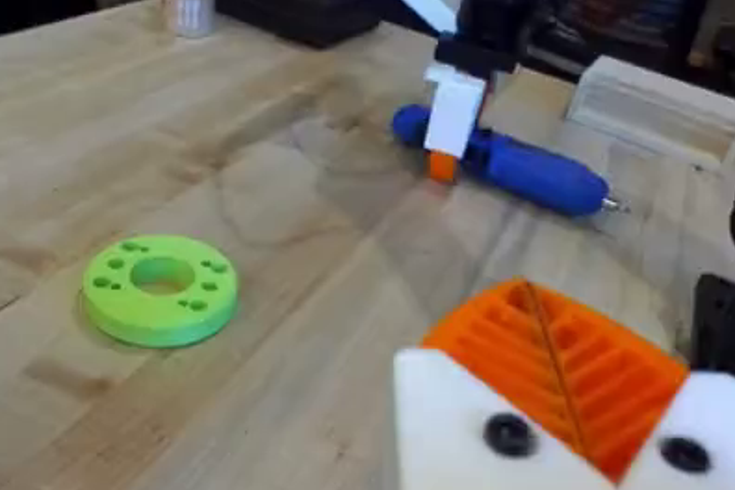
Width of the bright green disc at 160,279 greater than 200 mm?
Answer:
No
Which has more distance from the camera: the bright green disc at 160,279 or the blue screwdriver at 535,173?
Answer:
blue screwdriver
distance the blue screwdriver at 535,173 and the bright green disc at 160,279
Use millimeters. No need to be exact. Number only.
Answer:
337
